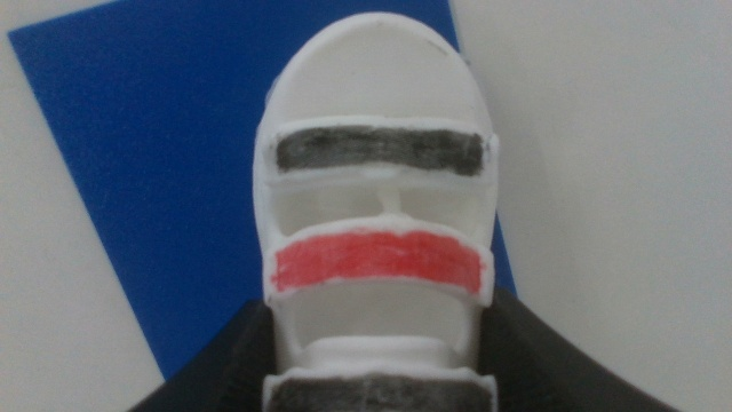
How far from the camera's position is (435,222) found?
0.343 feet

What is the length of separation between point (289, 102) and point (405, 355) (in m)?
0.055

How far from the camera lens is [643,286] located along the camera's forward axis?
0.195 m

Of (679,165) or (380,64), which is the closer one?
(380,64)

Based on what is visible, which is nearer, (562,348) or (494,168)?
(562,348)

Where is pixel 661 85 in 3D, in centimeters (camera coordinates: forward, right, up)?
(17.1, 9.7, 4.0)

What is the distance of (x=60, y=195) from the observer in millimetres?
142

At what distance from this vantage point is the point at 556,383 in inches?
3.15

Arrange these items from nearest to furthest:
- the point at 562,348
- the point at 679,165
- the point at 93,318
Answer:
the point at 562,348, the point at 93,318, the point at 679,165

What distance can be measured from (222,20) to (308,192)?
64mm

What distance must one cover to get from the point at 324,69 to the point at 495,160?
7.7cm

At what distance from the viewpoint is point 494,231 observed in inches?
6.85

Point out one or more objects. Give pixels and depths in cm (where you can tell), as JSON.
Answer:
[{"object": "shoe", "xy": [378, 182], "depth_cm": 10.1}, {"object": "mat", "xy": [150, 172]}]

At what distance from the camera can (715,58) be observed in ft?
0.556

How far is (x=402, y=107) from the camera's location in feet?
0.339

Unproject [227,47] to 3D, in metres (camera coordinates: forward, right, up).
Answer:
(0.139, -0.037, 0.042)

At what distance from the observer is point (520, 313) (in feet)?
0.346
